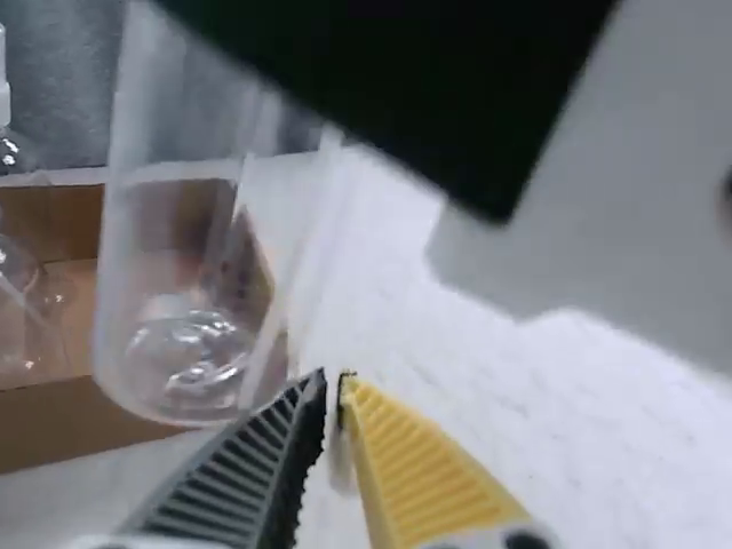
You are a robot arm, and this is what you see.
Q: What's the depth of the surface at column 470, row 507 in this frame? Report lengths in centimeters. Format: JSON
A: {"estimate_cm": 8.5}
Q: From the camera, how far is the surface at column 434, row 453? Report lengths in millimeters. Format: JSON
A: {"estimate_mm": 98}
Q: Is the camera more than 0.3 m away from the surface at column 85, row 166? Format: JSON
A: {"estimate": true}
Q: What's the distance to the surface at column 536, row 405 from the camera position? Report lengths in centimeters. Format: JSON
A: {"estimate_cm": 30.1}
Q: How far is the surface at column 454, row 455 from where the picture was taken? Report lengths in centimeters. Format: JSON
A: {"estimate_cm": 9.7}
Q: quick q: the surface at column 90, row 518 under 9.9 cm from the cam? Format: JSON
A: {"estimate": false}
